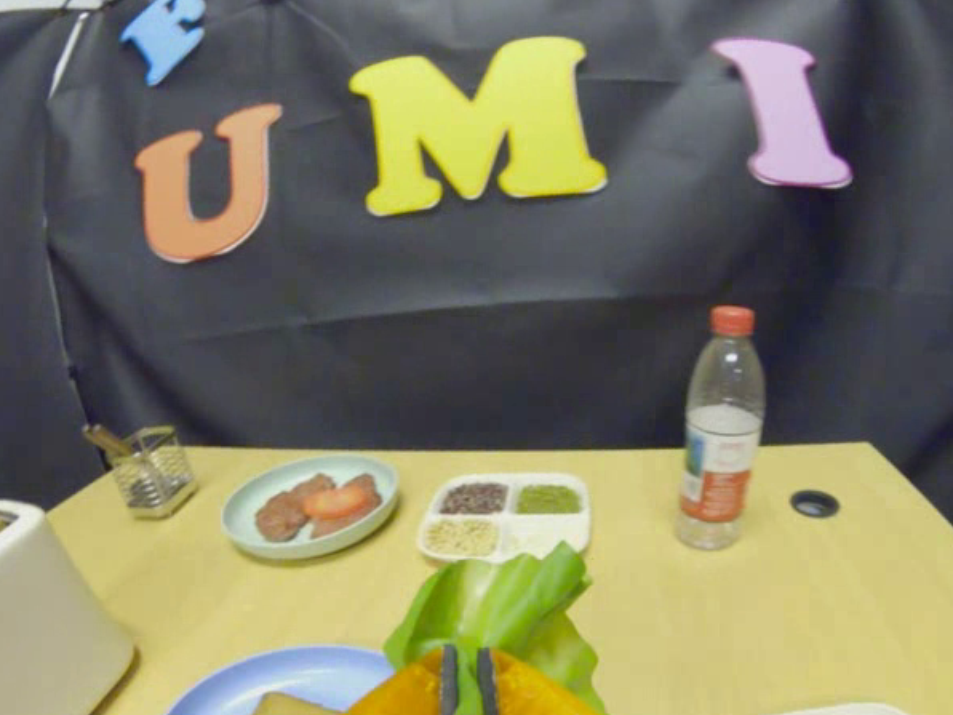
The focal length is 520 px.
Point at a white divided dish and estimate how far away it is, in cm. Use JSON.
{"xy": [530, 533], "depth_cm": 45.5}
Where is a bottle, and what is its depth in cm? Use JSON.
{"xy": [721, 413], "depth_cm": 37.1}
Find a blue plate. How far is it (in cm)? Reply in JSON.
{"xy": [323, 677], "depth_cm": 28.5}
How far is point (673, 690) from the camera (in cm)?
26.7
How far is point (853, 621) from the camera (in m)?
0.284
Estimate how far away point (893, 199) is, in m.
0.531
